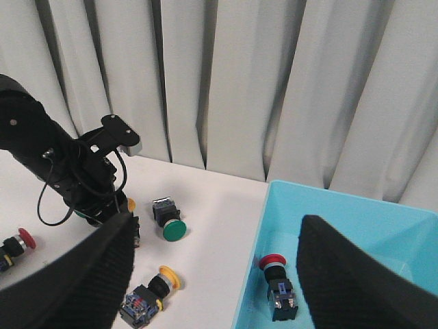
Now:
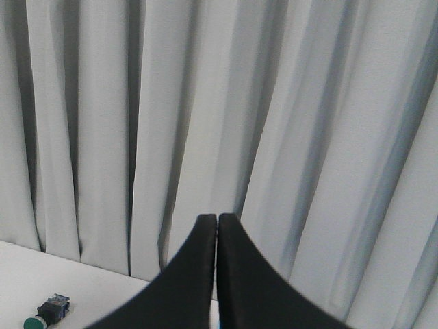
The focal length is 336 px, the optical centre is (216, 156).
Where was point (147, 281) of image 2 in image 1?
[189, 167]
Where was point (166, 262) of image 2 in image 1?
[206, 147]
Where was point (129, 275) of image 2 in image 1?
[170, 161]
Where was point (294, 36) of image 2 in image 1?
out of view
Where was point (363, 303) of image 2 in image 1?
[426, 177]
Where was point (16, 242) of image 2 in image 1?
hidden
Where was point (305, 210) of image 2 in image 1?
[364, 76]
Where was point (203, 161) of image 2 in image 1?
[240, 23]
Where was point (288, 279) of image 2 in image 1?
[339, 157]
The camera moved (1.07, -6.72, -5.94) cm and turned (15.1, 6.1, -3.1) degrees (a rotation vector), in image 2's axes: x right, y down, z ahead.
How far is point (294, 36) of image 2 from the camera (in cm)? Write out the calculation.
Match in image 1: out of view, so can't triangulate
Depth by eye ≈ 51.4 cm
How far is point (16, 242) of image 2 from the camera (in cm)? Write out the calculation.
Match in image 1: hidden, so can't triangulate
Depth by eye ≈ 80.5 cm
